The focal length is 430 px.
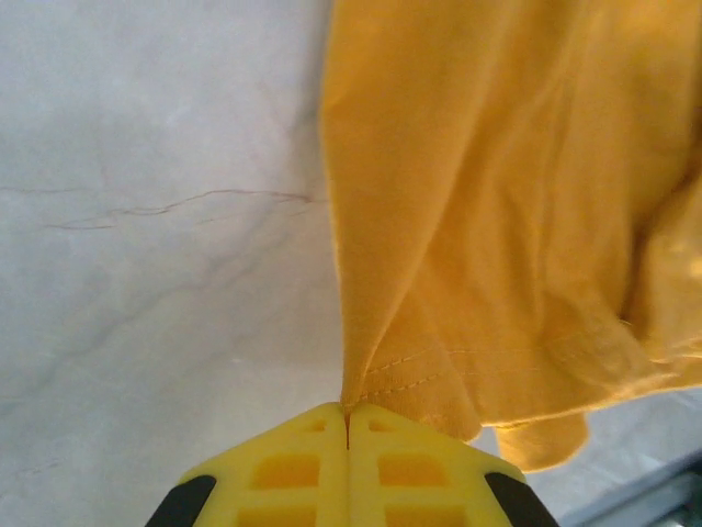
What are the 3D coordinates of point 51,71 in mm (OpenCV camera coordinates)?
(-57, -37, 82)

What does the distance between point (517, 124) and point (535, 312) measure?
0.07 m

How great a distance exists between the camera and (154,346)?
0.10 m

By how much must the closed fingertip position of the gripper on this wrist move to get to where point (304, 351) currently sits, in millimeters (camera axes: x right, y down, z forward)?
(-12, -11, 30)

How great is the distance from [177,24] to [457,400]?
0.12 metres

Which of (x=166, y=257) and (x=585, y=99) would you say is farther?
(x=585, y=99)

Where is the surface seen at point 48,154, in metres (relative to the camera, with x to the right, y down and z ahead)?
(-0.059, -0.022, 0.085)

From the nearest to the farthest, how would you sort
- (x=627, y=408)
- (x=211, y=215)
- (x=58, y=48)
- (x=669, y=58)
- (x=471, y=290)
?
(x=58, y=48), (x=211, y=215), (x=471, y=290), (x=669, y=58), (x=627, y=408)

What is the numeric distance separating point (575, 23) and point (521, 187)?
0.06 m

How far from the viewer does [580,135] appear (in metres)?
0.16

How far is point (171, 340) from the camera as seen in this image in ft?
0.34

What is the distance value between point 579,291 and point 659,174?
0.07 m

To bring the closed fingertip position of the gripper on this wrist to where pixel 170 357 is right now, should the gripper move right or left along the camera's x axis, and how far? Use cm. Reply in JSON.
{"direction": "left", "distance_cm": 4.3}

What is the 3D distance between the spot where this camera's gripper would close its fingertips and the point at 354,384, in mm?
10

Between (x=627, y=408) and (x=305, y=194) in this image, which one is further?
(x=627, y=408)

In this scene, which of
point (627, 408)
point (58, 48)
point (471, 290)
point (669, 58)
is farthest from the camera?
point (627, 408)

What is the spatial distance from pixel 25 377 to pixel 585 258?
0.586 feet

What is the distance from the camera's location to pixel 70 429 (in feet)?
0.32

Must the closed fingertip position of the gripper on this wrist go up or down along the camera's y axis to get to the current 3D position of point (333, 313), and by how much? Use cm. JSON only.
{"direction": "up", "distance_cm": 2.1}

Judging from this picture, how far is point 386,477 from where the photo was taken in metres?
0.07

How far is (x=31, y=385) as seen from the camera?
3.56 inches

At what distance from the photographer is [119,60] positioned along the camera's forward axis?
0.287 feet

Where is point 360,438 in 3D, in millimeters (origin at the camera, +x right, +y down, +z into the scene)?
(3, 30, 73)

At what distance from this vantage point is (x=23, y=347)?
88 millimetres

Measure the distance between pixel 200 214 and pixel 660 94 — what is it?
7.20 inches

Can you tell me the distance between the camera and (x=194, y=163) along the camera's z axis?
98 mm

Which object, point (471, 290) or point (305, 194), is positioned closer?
point (305, 194)
